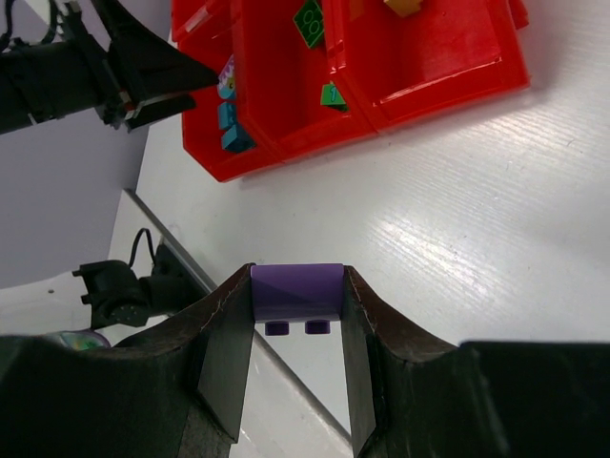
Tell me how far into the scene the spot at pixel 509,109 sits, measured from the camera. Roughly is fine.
0.28 m

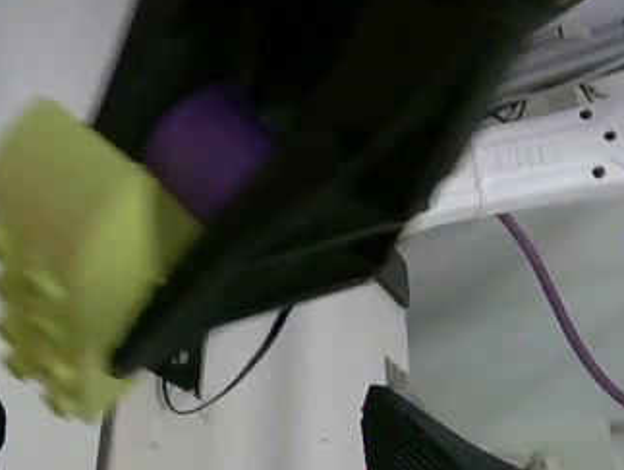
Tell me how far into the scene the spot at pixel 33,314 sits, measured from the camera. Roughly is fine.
0.16 m

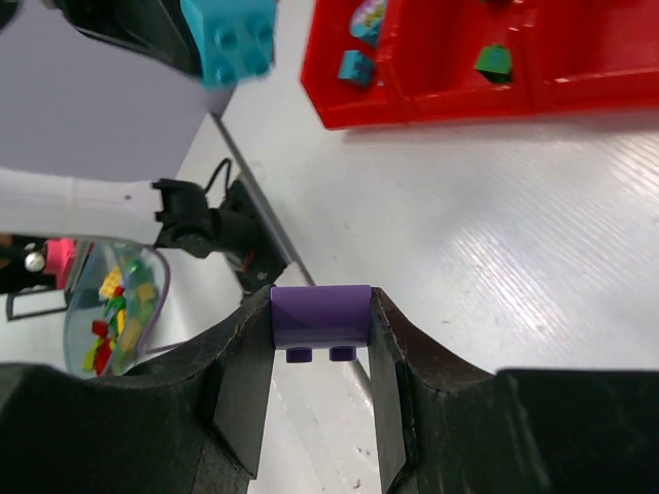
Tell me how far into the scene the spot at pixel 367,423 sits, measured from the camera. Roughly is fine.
0.41 m

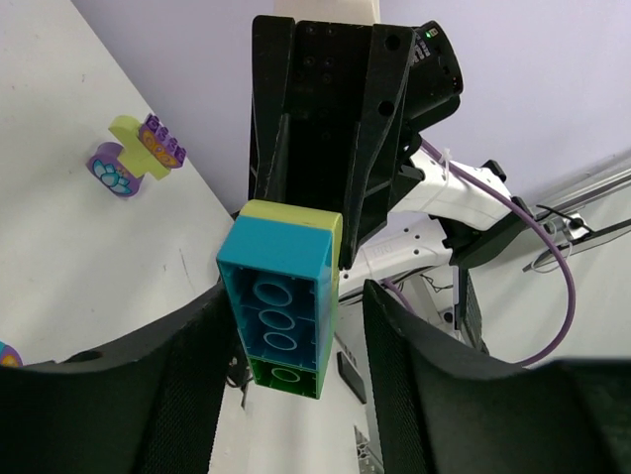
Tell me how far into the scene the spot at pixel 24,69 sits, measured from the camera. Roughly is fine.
0.43 m

